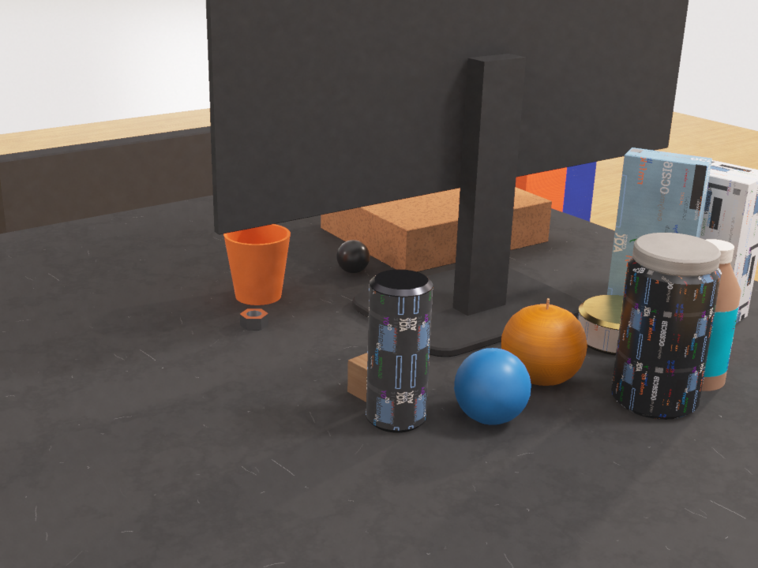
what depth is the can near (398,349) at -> ~826 millimetres
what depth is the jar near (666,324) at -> ~854 millimetres
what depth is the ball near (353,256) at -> ~1177 millimetres
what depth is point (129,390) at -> ~918 millimetres
